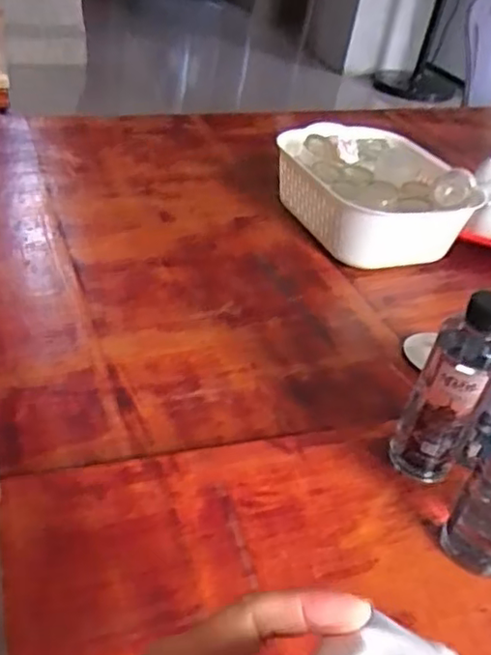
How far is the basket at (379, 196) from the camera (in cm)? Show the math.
Endpoints: (275, 139), (456, 240)
Physical size: about 29.9 cm
Size in the image = sqrt((456 - 275)^2 + (240 - 139)^2) = 207 px
Focal length: about 620 px
Distance = focal length * physical size / size in the image = 620 * 29.9 / 207 = 89.6 cm
